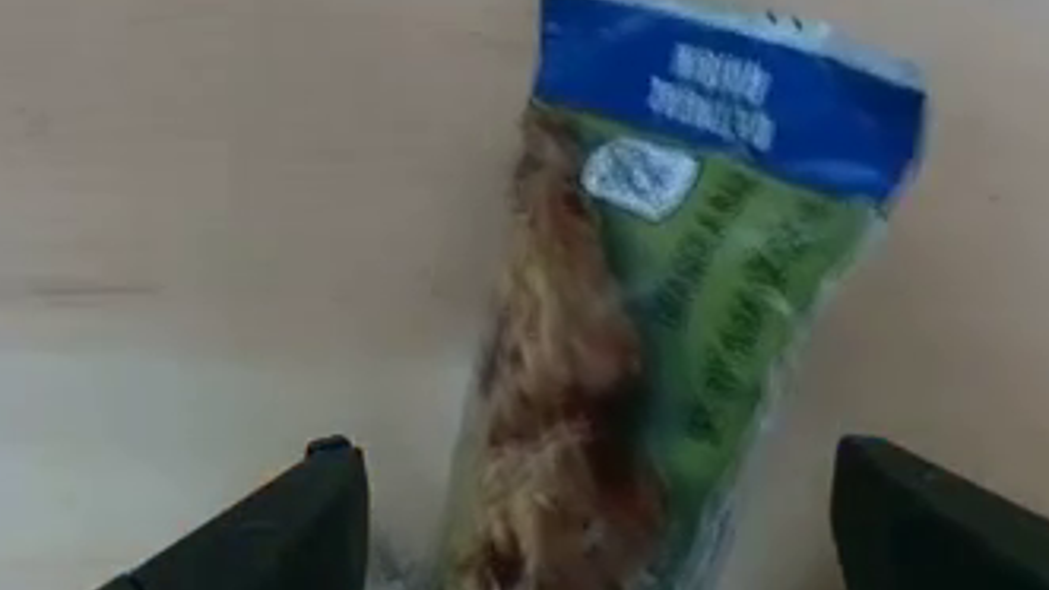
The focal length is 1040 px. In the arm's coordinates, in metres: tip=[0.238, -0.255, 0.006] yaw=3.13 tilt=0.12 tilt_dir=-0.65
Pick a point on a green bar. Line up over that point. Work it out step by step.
Green bar: pixel (629, 388)
Spot straight below the gripper: (625, 490)
Gap right in the image ≈ 0.000 m
Gap up in the image ≈ 0.016 m
Image right, in the arm's axes = (cos(yaw), sin(yaw)) = (cos(3.13), sin(3.13)) = (-1.000, 0.012)
Image up, in the arm's axes = (-sin(yaw), cos(yaw)) = (-0.012, -1.000)
Move = gap right × image right + gap up × image up = 0.000 × (-1.000, 0.012) + 0.016 × (-0.012, -1.000) = (0.000, -0.016) m
New position = tip + move = (0.238, -0.255) + (0.000, -0.016) = (0.238, -0.271) m
Length of the move = √(0.000² + (-0.016)²) = 0.016 m
Lined up before moving (within 0.02 m)? 0.016 < 0.02, so yes
